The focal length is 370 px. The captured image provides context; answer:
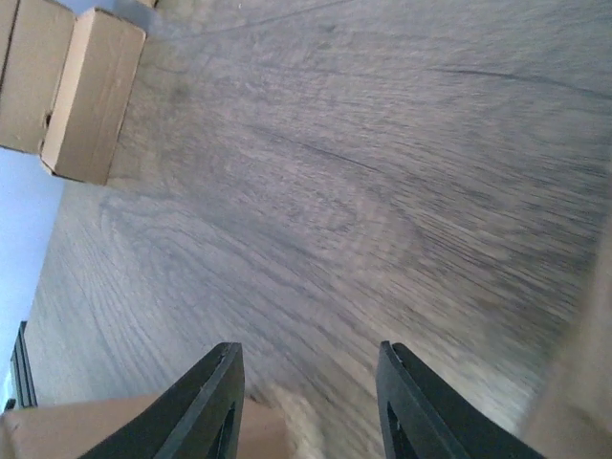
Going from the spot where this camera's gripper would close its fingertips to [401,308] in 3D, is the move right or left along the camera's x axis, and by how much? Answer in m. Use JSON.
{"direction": "right", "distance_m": 0.035}

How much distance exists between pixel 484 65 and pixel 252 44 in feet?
0.546

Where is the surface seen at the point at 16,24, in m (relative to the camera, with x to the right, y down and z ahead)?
(-0.328, -0.234, 0.422)

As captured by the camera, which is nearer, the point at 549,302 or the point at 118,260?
the point at 549,302

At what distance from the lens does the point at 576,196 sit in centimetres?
10.7

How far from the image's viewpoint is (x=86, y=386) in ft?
1.202

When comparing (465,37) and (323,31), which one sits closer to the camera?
(465,37)

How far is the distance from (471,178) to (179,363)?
0.703ft

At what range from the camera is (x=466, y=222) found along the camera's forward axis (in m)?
0.129

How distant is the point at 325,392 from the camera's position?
15.9 centimetres

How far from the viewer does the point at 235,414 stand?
0.084 m

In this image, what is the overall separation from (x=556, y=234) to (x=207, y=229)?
0.198m

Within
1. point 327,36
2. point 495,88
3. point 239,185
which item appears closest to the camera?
point 495,88

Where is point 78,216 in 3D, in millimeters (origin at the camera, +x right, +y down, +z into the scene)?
(-298, -17, 490)

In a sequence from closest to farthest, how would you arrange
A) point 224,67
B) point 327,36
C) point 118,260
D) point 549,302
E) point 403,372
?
1. point 403,372
2. point 549,302
3. point 327,36
4. point 224,67
5. point 118,260

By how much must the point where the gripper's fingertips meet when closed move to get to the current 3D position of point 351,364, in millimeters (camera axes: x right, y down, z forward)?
(18, 21, 57)

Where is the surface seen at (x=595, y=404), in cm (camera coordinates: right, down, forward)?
(7.0, 4.2, 8.8)

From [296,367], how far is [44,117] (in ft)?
1.560

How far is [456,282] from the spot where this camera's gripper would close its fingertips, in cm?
6.2

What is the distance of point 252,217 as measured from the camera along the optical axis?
217 mm

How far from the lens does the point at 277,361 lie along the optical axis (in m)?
0.182

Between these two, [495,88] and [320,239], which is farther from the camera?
[320,239]

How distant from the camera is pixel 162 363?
26.4cm

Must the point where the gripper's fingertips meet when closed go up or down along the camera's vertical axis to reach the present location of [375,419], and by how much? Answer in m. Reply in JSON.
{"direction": "down", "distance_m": 0.037}

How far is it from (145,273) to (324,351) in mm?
205

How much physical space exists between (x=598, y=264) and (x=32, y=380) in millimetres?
656

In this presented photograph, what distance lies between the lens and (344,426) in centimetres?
14.9
